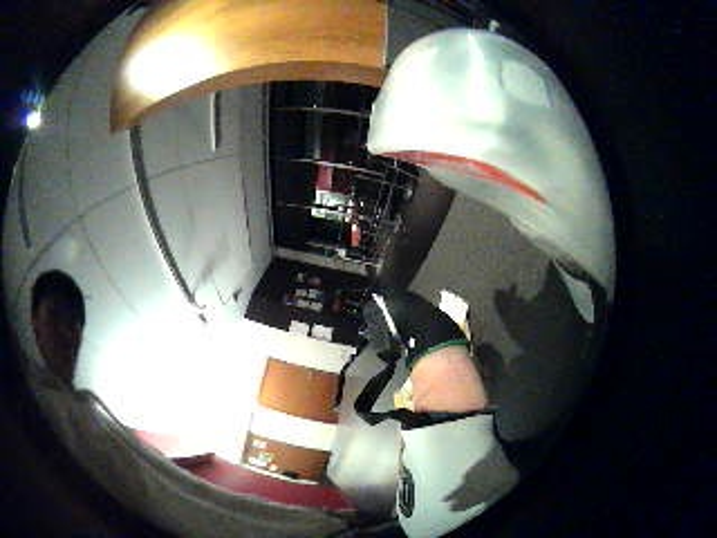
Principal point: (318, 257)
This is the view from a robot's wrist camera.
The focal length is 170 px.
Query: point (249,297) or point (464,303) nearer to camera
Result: point (464,303)
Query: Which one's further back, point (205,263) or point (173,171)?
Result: point (205,263)
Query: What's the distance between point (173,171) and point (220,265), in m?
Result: 1.62
